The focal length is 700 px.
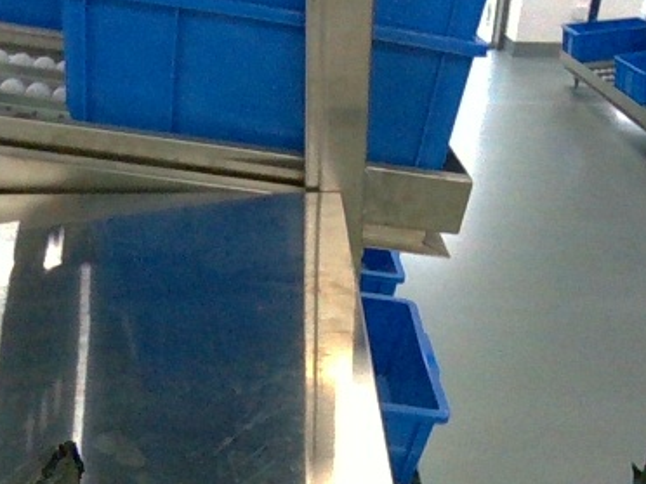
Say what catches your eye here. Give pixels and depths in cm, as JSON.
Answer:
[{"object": "steel table", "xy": [191, 394], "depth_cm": 43.6}, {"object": "blue bin", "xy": [402, 363], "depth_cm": 128.7}]

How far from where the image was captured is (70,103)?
81.4 centimetres

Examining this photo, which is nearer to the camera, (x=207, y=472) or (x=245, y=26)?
(x=207, y=472)

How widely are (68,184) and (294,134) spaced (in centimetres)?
26.1

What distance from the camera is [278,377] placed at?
0.455 meters

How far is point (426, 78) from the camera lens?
798mm

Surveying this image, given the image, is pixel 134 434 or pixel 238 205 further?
pixel 238 205

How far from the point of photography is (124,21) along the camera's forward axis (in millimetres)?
771

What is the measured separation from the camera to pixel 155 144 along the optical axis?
2.552ft

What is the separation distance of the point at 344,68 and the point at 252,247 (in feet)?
0.669

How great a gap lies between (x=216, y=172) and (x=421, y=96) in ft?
0.809

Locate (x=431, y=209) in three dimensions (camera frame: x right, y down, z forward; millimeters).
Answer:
(127, -37, 832)

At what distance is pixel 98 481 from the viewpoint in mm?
363

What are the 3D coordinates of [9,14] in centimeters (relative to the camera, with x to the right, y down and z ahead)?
(-53.9, -39.0, 120.3)

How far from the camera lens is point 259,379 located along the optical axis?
0.453 meters

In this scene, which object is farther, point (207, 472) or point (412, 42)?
point (412, 42)

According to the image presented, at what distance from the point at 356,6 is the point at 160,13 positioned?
0.745 ft

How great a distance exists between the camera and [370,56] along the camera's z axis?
703mm
